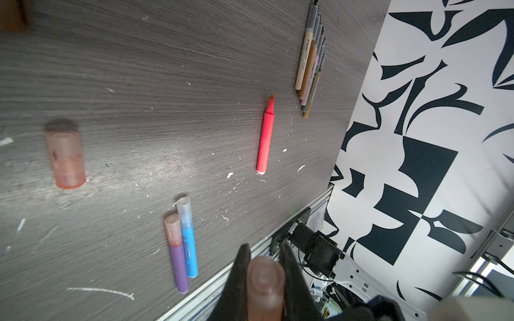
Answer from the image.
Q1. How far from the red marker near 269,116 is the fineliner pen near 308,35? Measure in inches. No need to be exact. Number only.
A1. 5

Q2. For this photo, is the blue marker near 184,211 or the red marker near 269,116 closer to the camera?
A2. blue marker

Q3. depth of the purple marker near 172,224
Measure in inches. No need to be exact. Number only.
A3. 8

